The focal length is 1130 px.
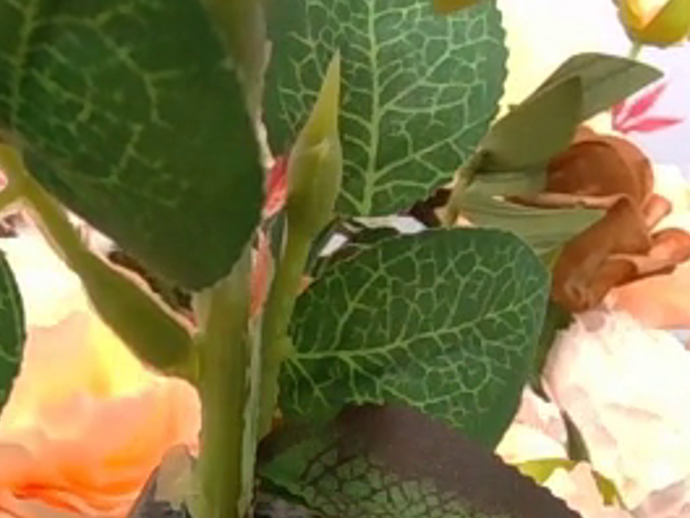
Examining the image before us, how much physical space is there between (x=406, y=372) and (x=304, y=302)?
1.4 centimetres

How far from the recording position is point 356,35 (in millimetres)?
115

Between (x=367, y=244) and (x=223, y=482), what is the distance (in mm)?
31

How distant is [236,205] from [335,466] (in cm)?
3.8

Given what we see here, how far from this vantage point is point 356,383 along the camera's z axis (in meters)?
0.119

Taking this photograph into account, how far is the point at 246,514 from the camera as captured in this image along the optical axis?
4.71 inches

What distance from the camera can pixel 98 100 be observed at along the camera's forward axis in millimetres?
81

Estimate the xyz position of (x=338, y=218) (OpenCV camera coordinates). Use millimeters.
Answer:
(-1, -4, 117)

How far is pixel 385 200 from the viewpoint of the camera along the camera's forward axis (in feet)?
0.389

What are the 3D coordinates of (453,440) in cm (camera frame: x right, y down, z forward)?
(1.1, 1.9, 11.6)

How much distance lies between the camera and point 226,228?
8.7cm

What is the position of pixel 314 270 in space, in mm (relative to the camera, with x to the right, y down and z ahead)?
(-3, 1, 118)

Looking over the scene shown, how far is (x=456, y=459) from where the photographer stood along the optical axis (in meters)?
0.116

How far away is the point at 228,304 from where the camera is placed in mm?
102

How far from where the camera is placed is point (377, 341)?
120 millimetres
